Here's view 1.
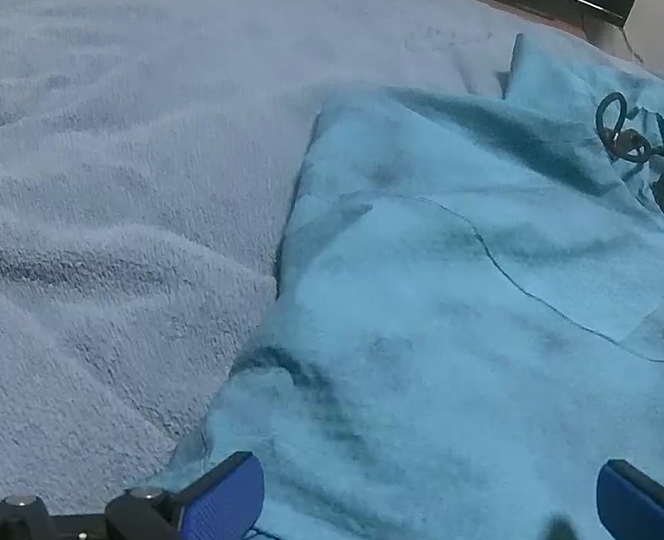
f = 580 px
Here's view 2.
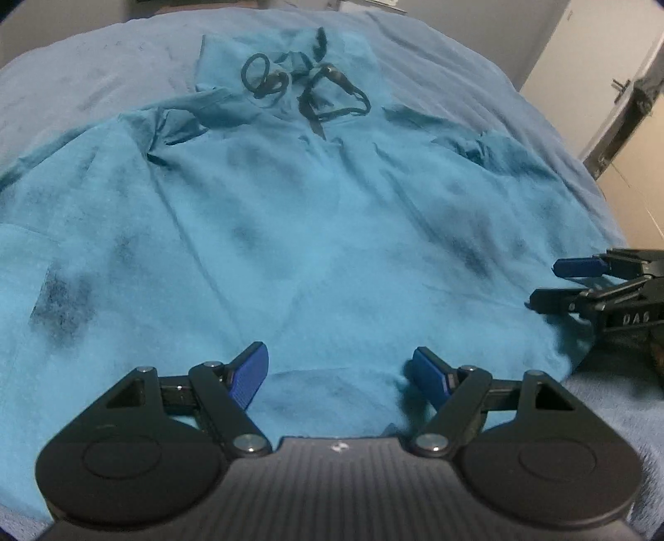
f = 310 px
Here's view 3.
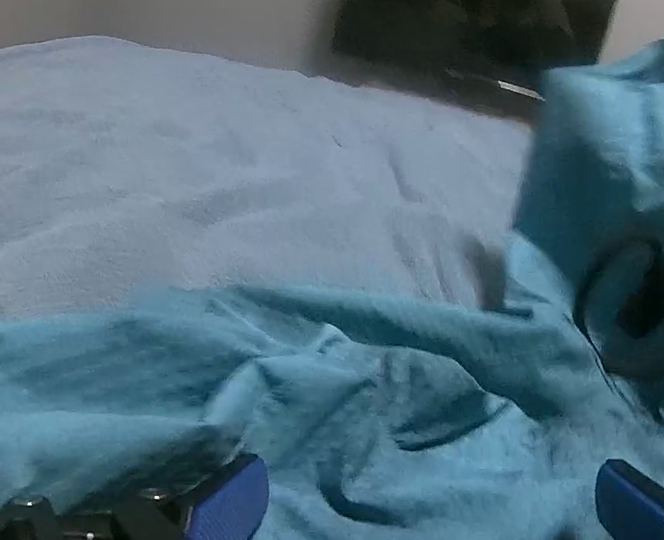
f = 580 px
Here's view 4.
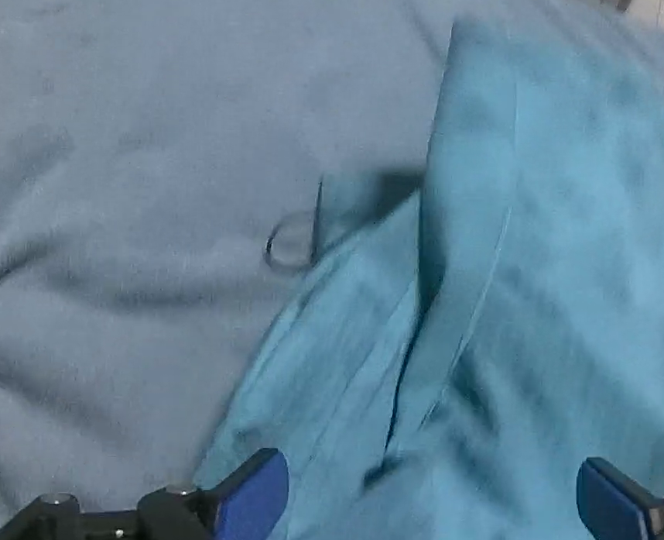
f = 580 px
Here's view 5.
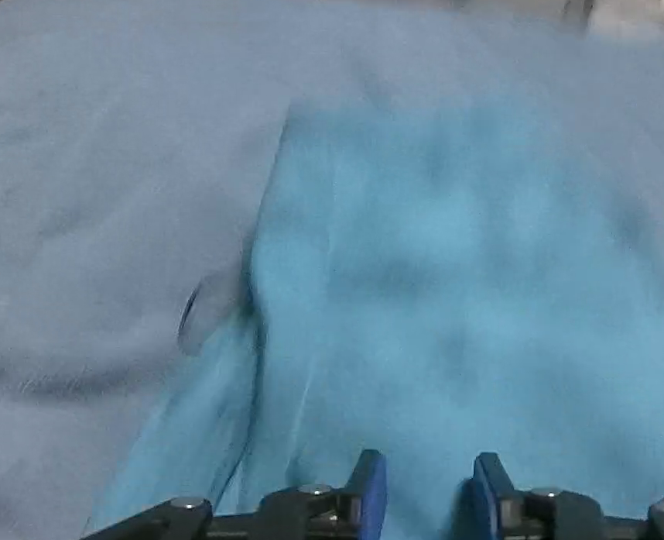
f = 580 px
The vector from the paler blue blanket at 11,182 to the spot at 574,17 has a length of 1.87 m.
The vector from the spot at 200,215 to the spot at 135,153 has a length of 0.11 m.
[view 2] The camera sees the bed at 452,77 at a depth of 0.58 m.
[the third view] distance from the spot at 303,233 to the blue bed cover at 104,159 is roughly 0.19 m
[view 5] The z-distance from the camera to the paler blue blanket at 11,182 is 0.42 m.
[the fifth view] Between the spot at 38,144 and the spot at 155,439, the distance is 0.38 m.
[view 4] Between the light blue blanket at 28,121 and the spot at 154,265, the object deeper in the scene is the light blue blanket at 28,121.
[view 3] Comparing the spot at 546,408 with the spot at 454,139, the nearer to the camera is the spot at 546,408.
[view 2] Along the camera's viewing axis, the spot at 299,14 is 0.65 m out.
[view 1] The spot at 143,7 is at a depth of 0.55 m.
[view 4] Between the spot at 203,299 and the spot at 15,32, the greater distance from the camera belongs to the spot at 15,32.
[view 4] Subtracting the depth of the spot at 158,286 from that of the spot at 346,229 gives 0.06 m.
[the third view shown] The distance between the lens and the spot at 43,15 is 1.89 m.
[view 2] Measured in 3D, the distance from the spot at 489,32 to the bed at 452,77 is 1.96 m.
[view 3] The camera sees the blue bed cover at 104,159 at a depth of 0.44 m.
